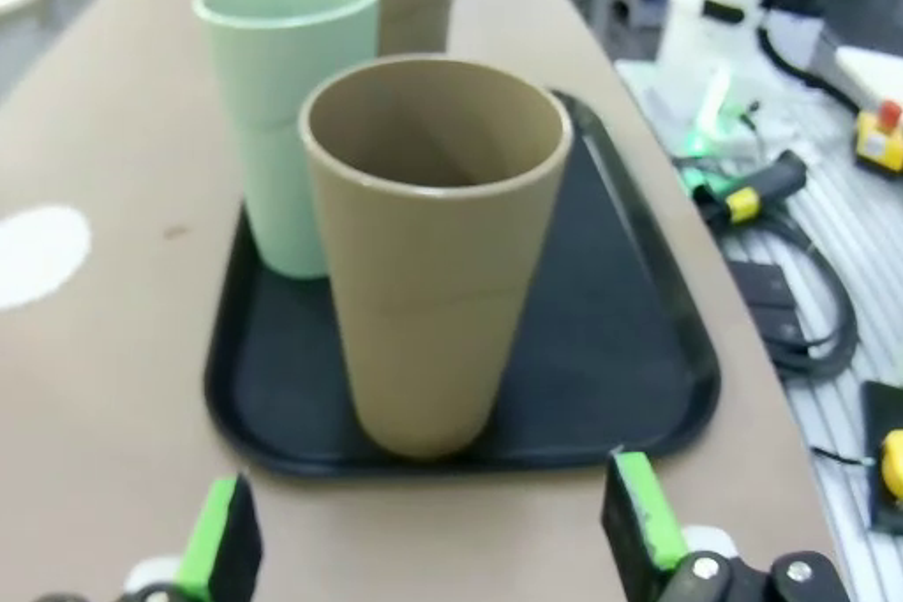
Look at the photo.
Suppose a light puff of air blows the taupe cup at [434, 152] slightly toward the camera's left. Do the taupe cup at [434, 152] and the mint cup at [290, 25] end up further apart or closer together? Answer: closer together
If the mint cup at [290, 25] stays put and the taupe cup at [434, 152] is nudged sideways toward it, is the taupe cup at [434, 152] nudged right or left? Answer: left
If you crop this photo a little at a time from the top edge, which of the mint cup at [290, 25] or the taupe cup at [434, 152] gets cut off first? Answer: the mint cup
